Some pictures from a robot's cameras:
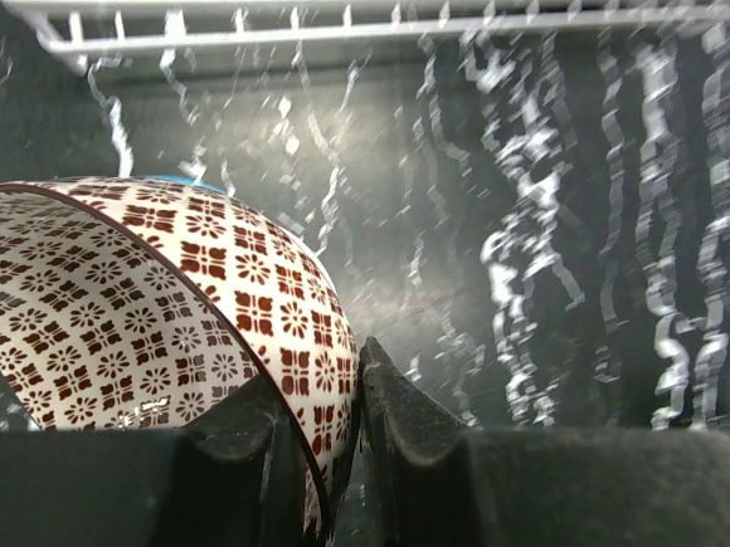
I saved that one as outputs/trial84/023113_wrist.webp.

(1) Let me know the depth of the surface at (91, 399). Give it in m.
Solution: ~0.148 meters
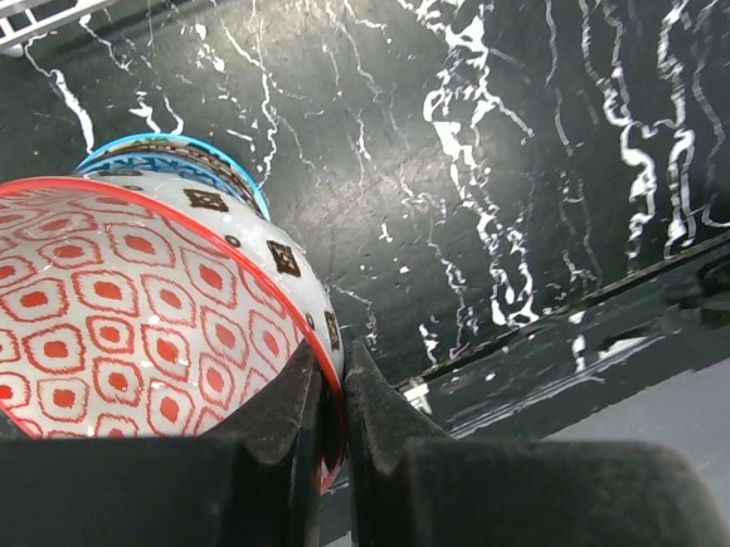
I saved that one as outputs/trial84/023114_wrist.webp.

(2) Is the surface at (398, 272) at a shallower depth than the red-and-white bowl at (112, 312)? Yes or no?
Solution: no
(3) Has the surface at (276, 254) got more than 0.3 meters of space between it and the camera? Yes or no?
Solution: no
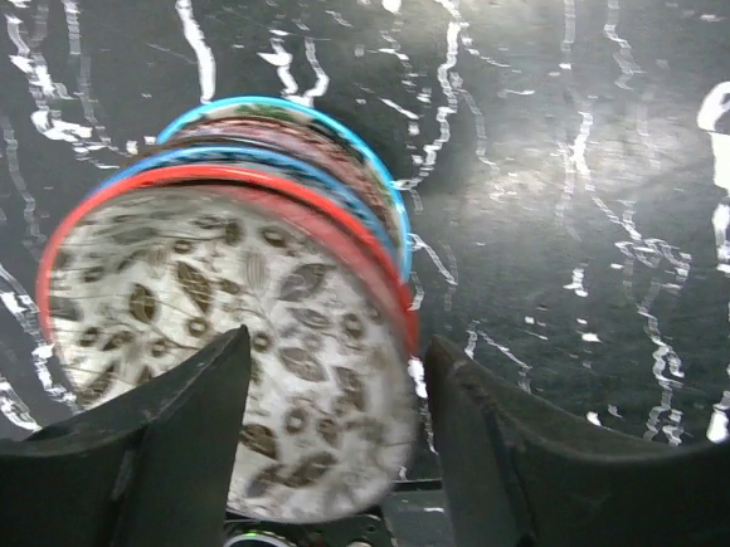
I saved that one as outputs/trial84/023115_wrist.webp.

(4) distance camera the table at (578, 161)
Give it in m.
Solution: ~0.234 meters
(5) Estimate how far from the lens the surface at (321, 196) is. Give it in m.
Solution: ~0.133 meters
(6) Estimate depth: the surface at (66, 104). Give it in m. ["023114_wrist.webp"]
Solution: ~0.296 meters
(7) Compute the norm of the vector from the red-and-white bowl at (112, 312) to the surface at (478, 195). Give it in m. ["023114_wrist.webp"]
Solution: ~0.295 meters
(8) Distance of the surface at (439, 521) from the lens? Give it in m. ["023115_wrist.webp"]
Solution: ~0.352 meters
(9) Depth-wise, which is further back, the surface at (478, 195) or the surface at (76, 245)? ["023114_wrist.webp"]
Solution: the surface at (478, 195)
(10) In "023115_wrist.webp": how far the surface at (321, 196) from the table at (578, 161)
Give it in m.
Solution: ~0.153 meters
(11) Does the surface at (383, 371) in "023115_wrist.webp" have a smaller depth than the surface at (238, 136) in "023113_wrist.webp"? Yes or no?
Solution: yes
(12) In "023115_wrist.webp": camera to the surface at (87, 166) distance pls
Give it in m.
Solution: ~0.266 meters
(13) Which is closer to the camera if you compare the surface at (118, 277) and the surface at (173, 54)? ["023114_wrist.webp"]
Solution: the surface at (118, 277)
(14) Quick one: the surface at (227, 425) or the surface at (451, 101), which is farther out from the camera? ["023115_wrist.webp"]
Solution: the surface at (451, 101)
